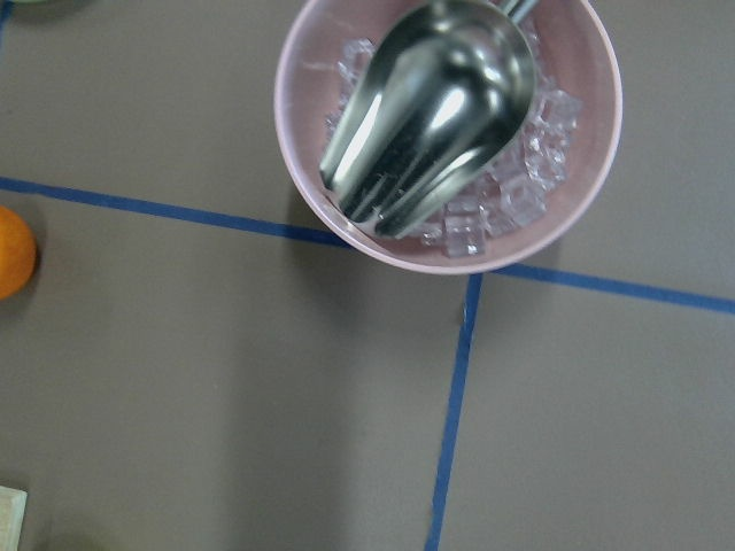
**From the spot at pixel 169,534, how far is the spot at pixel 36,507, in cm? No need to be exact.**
11 cm

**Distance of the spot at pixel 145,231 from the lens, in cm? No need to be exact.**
41 cm

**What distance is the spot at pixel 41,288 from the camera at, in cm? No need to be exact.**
41 cm

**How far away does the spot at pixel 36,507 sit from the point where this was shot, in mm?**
404 mm

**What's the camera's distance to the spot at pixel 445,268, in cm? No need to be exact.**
31 cm

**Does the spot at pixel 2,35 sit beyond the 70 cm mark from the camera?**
no

